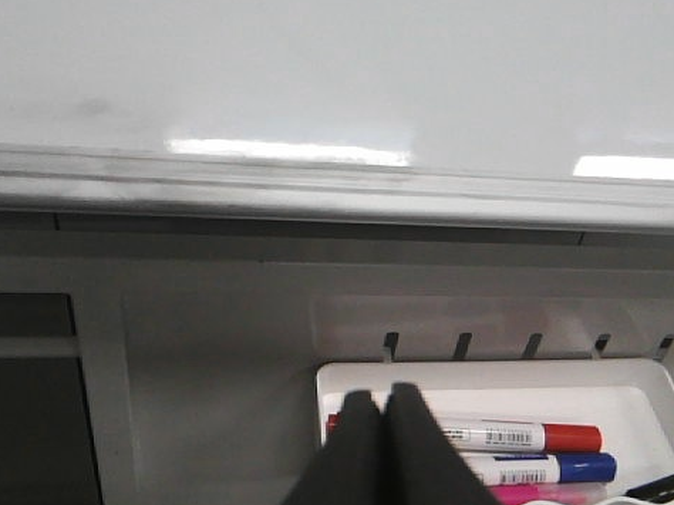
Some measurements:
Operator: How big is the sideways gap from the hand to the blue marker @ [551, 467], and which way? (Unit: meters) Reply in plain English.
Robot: To line the gripper up with the blue marker @ [551, 467], it needs to move 0.087 meters to the right.
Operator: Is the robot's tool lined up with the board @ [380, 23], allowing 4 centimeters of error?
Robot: no
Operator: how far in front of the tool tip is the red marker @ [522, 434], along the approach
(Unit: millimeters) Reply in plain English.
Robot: Moving straight along its axis, the tool tip reaches the level of the red marker @ [522, 434] after 213 millimeters.
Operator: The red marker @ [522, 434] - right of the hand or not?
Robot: yes
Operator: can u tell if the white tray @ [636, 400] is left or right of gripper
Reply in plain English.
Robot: Relative to the end effector, the white tray @ [636, 400] falls on the right.
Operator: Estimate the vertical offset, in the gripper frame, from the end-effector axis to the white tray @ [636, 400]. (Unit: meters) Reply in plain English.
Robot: The TCP, moving up or down in the tool frame to center on the white tray @ [636, 400], needs to go 0.154 meters down.
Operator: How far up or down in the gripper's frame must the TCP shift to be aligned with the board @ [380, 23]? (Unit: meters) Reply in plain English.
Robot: In the end effector's frame, the vertical correction needed to align with the board @ [380, 23] is 0.059 meters up.
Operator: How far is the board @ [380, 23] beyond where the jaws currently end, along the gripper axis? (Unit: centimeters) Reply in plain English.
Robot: The remaining forward travel before the fingers are even with the board @ [380, 23] is 17.1 centimeters.
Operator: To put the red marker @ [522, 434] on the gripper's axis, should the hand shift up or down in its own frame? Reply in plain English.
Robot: To aim directly at the red marker @ [522, 434], the end effector must shift, in its own frame, down.
